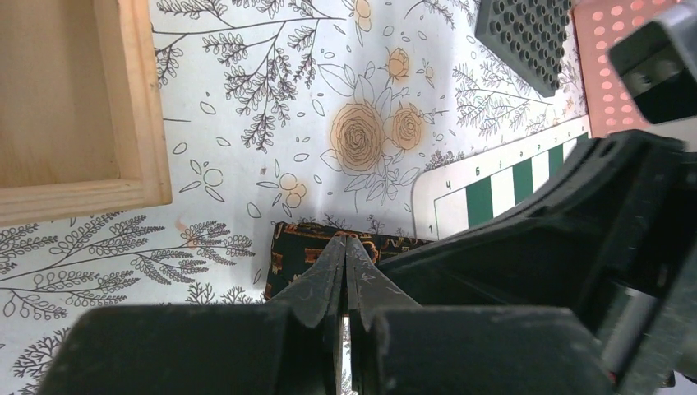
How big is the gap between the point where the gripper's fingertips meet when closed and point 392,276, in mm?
27

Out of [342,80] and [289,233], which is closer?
[289,233]

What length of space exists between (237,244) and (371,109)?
107 millimetres

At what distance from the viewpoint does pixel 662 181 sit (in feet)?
0.382

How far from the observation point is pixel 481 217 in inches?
11.23

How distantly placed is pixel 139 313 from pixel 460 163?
0.254 meters

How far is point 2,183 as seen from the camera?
110 mm

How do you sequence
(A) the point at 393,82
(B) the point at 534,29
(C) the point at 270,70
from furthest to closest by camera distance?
(B) the point at 534,29 > (A) the point at 393,82 > (C) the point at 270,70

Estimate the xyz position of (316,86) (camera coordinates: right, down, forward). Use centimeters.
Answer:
(-1.7, -5.9, 18.2)

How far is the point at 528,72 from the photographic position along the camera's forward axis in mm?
301

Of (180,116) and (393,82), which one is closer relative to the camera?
(180,116)

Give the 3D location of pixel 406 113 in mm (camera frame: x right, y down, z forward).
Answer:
(36, -56, 225)

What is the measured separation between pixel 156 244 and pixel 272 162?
0.202 feet

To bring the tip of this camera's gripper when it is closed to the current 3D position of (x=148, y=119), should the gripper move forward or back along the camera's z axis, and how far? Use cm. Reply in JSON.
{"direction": "back", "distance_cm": 6.0}

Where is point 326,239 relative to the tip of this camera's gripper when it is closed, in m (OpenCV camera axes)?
(-0.008, -0.001, 0.010)

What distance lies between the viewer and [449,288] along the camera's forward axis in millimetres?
151

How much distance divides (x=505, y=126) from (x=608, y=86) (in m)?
0.181

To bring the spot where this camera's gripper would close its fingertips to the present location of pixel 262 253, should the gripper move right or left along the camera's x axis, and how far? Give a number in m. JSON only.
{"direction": "left", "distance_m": 0.040}

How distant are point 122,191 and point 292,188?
0.095 m

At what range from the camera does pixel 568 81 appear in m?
0.375

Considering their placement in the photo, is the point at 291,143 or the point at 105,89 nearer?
the point at 105,89

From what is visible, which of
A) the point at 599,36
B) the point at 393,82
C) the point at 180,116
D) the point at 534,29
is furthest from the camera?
the point at 599,36

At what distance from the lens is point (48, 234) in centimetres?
12.0

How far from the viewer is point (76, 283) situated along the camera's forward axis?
12.6 centimetres

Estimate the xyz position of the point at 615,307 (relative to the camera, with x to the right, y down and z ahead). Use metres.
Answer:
(0.087, 0.035, 0.115)

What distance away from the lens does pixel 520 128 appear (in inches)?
12.51
